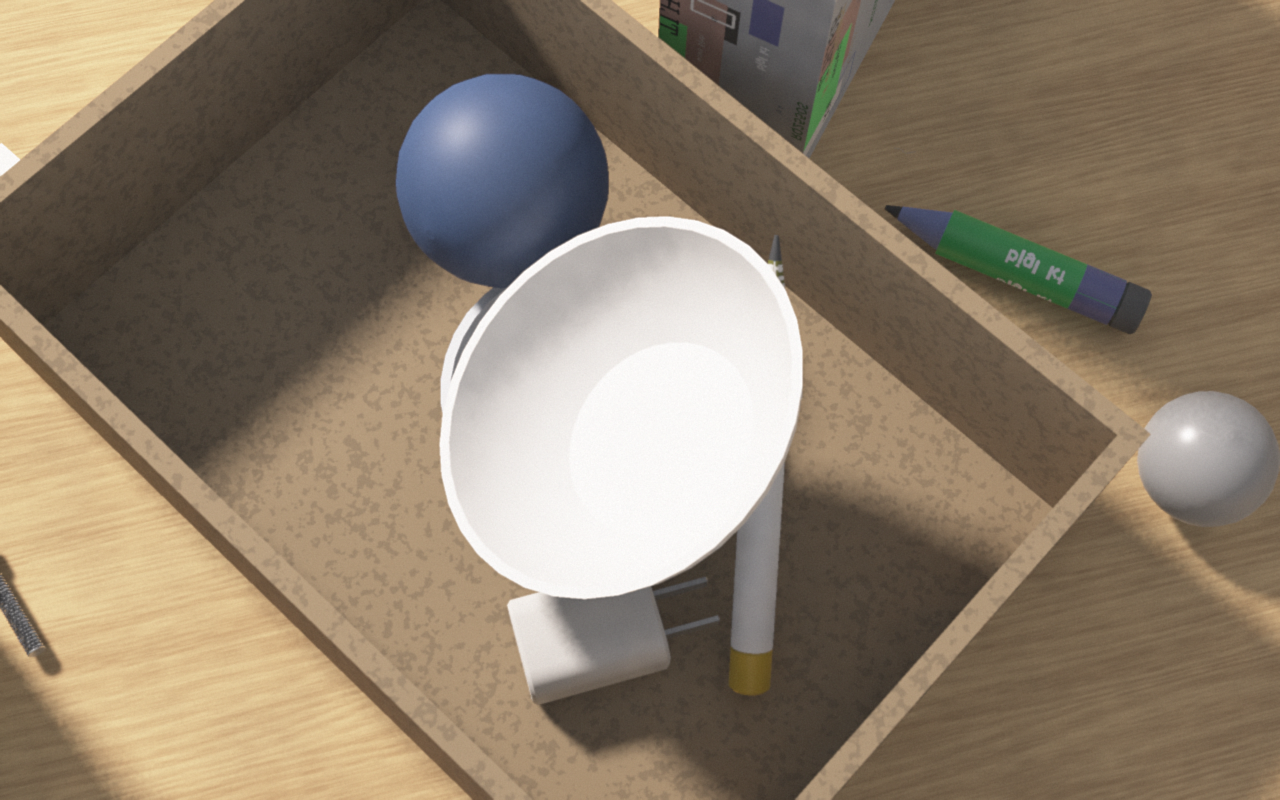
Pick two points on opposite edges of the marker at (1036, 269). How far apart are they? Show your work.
Physical size ≈ 9.3 cm
Opposite edges: (885, 206), (1144, 314)
Size in the image = √((1144 - 885)² + (314 - 206)²) = 281 px
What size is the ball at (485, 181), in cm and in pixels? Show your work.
Physical size ≈ 6.5 cm
Opposite edges: (410, 232), (586, 116)
Size in the image = √((586 - 410)² + (232 - 116)²) = 211 px
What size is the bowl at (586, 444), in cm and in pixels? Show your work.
Physical size ≈ 11.5 cm
Opposite edges: (478, 553), (766, 265)
Size in the image = √((766 - 478)² + (553 - 265)²) = 407 px
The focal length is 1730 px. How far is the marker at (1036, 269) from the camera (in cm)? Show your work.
Depth = focal length · physical size / size in the image = 1730 · 9.3 / 281 = 57.3 cm
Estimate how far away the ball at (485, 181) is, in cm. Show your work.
Depth = focal length · physical size / size in the image = 1730 · 6.5 / 211 = 53.3 cm
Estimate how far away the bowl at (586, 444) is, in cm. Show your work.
Depth = focal length · physical size / size in the image = 1730 · 11.5 / 407 = 48.9 cm
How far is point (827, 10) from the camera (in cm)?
50.8
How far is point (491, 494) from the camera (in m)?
0.510
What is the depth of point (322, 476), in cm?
55.9
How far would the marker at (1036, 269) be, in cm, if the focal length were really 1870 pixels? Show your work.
Depth = focal length · physical size / size in the image = 1870 · 9.3 / 281 = 61.9 cm
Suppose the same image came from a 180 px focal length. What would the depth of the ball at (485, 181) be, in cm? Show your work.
Depth = focal length · physical size / size in the image = 180 · 6.5 / 211 = 5.5 cm
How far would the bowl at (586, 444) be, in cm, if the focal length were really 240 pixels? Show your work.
Depth = focal length · physical size / size in the image = 240 · 11.5 / 407 = 6.8 cm
